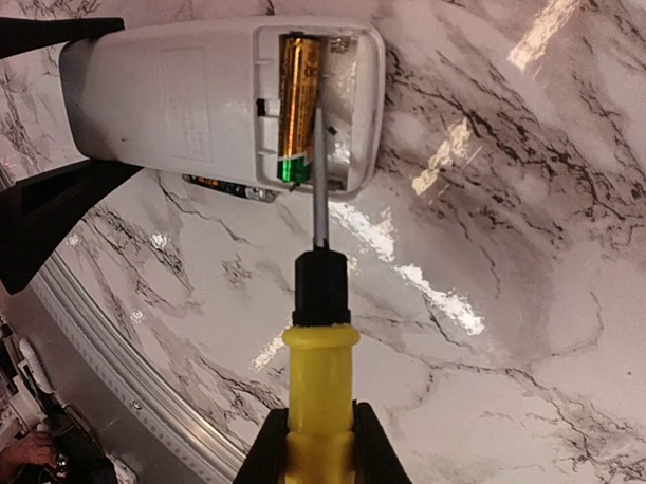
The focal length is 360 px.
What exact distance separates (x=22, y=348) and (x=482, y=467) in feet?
2.296

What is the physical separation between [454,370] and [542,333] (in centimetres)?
3.8

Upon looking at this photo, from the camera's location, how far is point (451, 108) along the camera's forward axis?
0.316 feet

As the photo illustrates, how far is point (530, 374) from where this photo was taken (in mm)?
116

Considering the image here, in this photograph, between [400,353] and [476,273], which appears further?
[400,353]

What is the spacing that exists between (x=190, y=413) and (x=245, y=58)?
0.254m

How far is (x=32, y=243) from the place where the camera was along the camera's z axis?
10.3cm

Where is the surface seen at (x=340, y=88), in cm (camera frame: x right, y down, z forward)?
(0.5, -4.4, 9.8)

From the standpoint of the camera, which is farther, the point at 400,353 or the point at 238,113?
the point at 400,353

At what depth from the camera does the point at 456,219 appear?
10.9cm

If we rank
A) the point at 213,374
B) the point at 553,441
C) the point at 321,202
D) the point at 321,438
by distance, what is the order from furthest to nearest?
the point at 213,374, the point at 553,441, the point at 321,202, the point at 321,438

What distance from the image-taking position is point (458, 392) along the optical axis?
0.133 meters

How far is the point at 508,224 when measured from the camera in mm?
102

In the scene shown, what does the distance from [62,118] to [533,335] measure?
0.900ft

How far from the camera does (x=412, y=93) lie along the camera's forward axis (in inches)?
3.92

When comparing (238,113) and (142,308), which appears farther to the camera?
(142,308)

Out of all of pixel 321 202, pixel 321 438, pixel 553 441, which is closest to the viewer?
pixel 321 438

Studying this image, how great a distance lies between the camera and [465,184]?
0.339 ft

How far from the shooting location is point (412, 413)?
5.82 inches

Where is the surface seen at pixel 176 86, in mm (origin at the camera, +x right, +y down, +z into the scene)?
(-46, -49, 101)

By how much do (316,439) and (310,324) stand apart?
0.027m

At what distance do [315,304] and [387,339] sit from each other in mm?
63

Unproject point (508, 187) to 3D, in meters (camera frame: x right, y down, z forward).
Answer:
(0.055, -0.016, 0.098)
